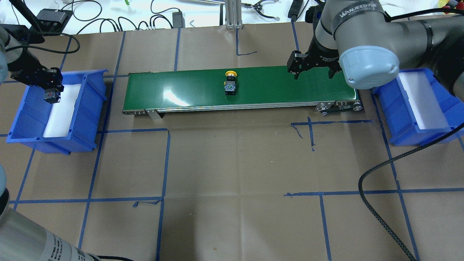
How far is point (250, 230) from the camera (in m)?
0.744
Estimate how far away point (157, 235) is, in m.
0.751
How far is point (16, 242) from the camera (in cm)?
32.2
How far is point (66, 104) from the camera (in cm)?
92.2
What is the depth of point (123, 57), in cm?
104.3
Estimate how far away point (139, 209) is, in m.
0.786
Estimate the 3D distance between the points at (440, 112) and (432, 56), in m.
0.599
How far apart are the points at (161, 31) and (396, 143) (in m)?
0.996
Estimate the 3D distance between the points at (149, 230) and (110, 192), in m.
0.180
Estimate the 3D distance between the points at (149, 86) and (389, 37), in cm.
74.5
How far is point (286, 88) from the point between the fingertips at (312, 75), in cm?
17.6
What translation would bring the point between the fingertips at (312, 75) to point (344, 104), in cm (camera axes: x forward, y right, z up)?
14.8, 15.3, -6.4
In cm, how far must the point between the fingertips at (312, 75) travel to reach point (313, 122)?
23.2
